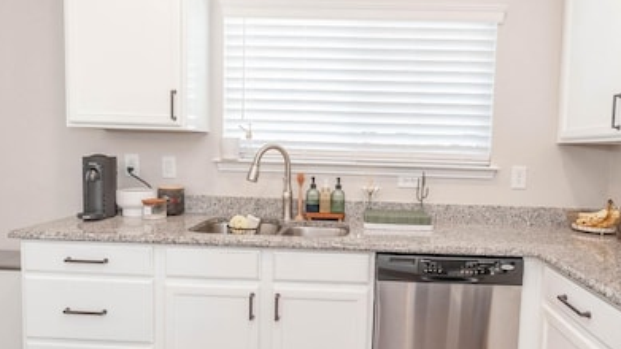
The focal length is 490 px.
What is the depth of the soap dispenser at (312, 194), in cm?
262.1
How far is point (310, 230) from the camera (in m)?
2.52
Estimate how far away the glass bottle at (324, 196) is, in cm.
263.3
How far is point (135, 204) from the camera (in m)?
2.48
